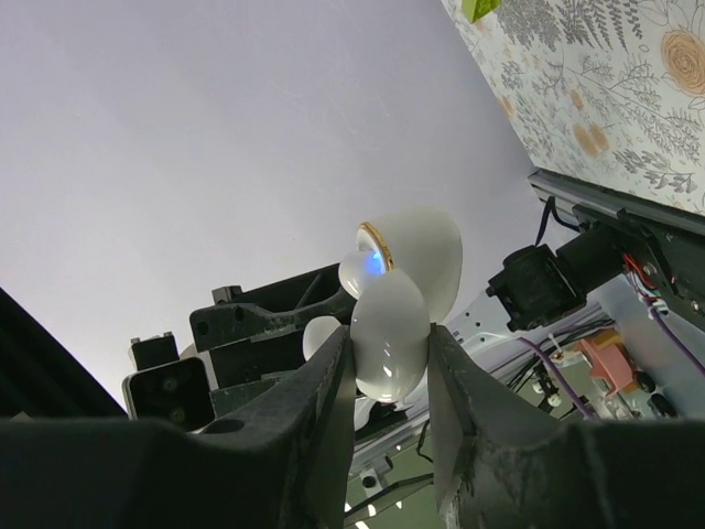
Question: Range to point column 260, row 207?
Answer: 863 millimeters

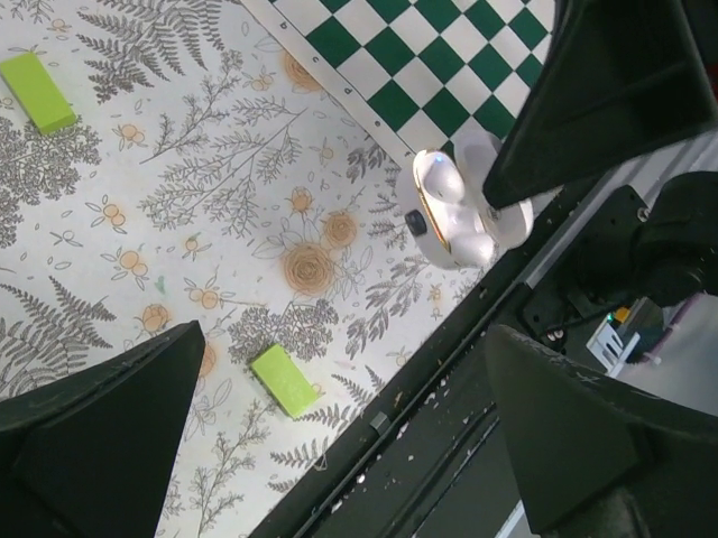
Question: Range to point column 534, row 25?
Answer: 500 millimeters

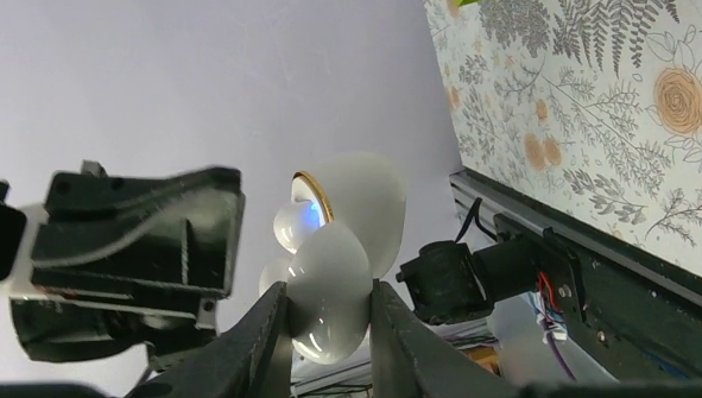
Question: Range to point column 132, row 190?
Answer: 249 millimeters

